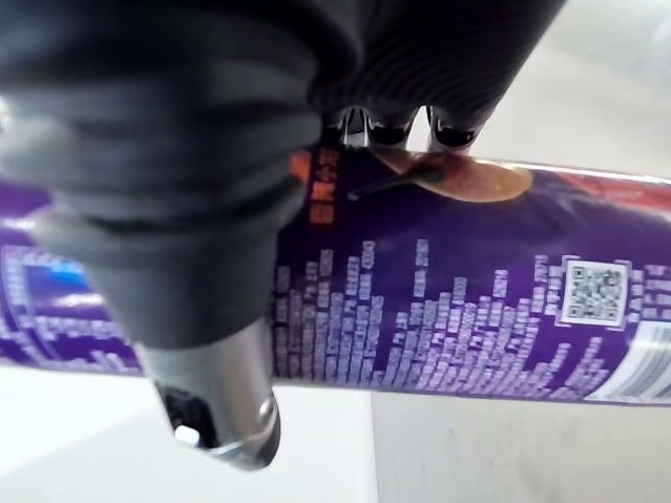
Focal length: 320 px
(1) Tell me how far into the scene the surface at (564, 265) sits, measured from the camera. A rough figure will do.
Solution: 3 inches.
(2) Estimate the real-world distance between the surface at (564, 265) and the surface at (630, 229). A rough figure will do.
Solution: 1 inch.
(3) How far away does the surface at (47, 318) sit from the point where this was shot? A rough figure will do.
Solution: 3 inches.
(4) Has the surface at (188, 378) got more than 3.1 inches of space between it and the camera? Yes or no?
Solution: No.
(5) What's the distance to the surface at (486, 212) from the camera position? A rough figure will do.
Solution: 4 inches.
